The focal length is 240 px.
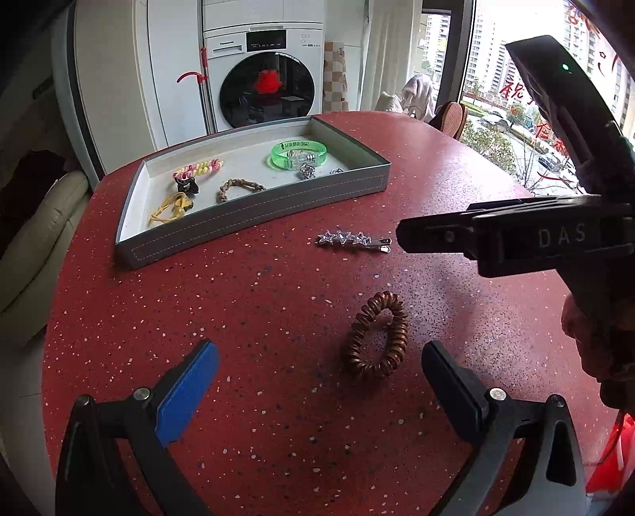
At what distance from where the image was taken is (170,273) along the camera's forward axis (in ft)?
0.62

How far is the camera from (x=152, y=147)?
0.71m

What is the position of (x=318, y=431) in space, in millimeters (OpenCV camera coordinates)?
(-1, 92, 120)

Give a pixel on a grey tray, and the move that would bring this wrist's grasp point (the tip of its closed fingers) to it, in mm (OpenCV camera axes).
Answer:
(254,216), offset (-61, -86, 86)

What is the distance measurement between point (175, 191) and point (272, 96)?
42.37 inches

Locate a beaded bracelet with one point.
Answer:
(198, 169)

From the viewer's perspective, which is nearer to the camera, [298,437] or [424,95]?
[298,437]

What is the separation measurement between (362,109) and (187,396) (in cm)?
144.7

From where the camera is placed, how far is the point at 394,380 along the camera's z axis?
0.14 m

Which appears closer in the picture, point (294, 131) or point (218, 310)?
point (218, 310)

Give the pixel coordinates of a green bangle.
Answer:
[300,153]

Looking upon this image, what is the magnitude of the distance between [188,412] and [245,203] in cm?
17.2

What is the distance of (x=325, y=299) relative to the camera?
177 millimetres

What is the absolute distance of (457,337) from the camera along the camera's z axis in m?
0.16

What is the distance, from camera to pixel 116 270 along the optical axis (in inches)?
7.44

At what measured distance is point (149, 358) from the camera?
139 mm

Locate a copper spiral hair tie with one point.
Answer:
[377,335]

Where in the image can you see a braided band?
(240,186)

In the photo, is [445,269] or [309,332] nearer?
[309,332]

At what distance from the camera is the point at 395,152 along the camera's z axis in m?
0.35

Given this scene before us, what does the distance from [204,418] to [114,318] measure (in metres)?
0.12

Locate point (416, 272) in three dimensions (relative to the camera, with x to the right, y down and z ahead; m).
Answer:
(0.080, 0.001, 0.195)

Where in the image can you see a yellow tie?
(171,206)
